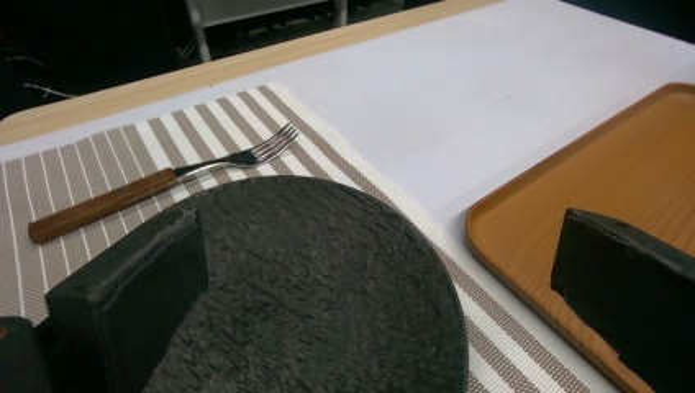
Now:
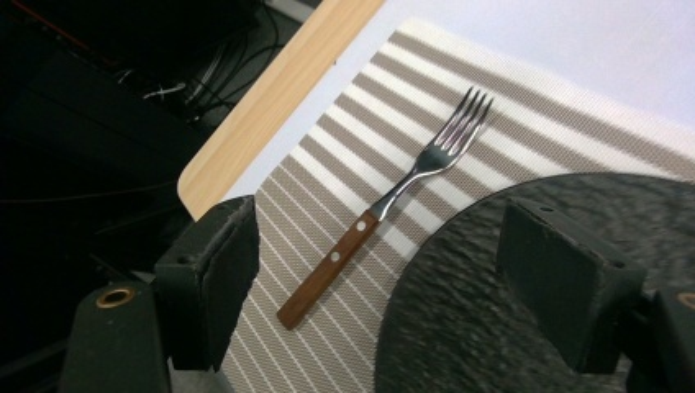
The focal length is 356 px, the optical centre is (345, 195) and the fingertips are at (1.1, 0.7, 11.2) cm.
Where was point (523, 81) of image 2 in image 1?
[325, 136]
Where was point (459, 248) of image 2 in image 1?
[211, 195]
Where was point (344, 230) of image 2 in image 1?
[141, 177]
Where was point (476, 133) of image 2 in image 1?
[280, 153]
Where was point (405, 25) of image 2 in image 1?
[272, 84]
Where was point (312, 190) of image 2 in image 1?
[135, 151]
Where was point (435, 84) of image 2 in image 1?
[271, 120]
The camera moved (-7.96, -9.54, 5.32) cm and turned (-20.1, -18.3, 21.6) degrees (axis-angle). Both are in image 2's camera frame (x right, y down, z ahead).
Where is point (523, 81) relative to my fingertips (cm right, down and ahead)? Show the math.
Same point in image 1: (325, 136)
Lens distortion: small
With the camera's turn undone = (325, 136) rotated by (20.1, 18.3, -21.6) degrees = (394, -17)
Disparity in x = 394 - 523 = -129 px
Pixels from centre = 394 - 345 = 49 px
Depth = (focal length * move right - pixels from centre * move ahead) / disparity = (356 * (-7.96) - 49 * 5.32) / (-129) = (-2833.76 - 260.68) / (-129) = -3094.44 / (-129) = 24.0 cm
Right of the camera: about 12.1 cm
Down from the camera: about -7.8 cm
Offset = (right, down, depth) - fingertips = (12.1, -7.8, 24.0) - (1.1, 0.7, 11.2) = (11.0, -8.5, 12.8) cm
Between the fingers? no
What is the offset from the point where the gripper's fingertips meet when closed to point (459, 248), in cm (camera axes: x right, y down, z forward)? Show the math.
Same point in image 1: (211, 195)
Lens distortion: small
With the camera's turn undone = (211, 195) rotated by (20.1, 18.3, -21.6) degrees = (312, 100)
Disparity in y = 100 - 248 = -148 px
Pixels from centre = 100 - 195 = -95 px
Depth = (focal length * move down - pixels from centre * move ahead) / disparity = (356 * (-9.54) - (-95) * 5.32) / (-148) = (-3396.24 - (-505.4)) / (-148) = -2890.84 / (-148) = 19.5 cm
Right of the camera = (x - centre x) * depth / focal length = (459 - 345) * 19.5 / 356 = 6.2 cm
Down from the camera = (y - centre y) * depth / focal length = (248 - 195) * 19.5 / 356 = 2.9 cm
Offset = (right, down, depth) - fingertips = (6.2, 2.9, 19.5) - (1.1, 0.7, 11.2) = (5.1, 2.2, 8.3) cm
Between the fingers? no
